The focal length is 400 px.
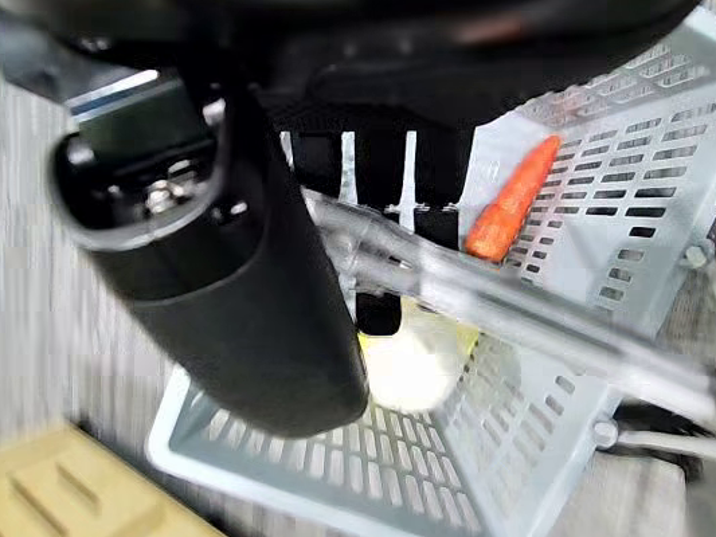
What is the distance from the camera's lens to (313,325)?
7.1cm

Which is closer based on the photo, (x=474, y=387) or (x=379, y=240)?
(x=379, y=240)

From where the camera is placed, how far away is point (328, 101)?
0.068 metres

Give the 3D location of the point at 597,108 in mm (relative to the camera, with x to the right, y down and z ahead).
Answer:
(217, -146, 370)

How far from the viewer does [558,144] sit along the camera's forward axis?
428 millimetres

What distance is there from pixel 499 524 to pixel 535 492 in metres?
0.044

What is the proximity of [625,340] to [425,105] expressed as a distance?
0.318 ft

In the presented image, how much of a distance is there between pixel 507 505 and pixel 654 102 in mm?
342

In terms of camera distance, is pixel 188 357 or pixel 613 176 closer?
pixel 188 357

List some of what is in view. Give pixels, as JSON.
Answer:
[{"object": "small orange carrot", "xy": [511, 200]}]

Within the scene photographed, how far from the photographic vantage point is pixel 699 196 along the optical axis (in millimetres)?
268

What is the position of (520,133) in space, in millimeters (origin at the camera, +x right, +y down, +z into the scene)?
(177, -148, 443)

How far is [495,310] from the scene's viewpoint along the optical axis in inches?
5.02

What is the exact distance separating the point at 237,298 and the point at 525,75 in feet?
0.181

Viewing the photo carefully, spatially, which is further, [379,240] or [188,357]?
[379,240]

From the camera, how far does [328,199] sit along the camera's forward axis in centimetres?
11.3

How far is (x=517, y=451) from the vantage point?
0.337 m

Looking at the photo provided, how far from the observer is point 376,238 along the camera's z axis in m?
0.116
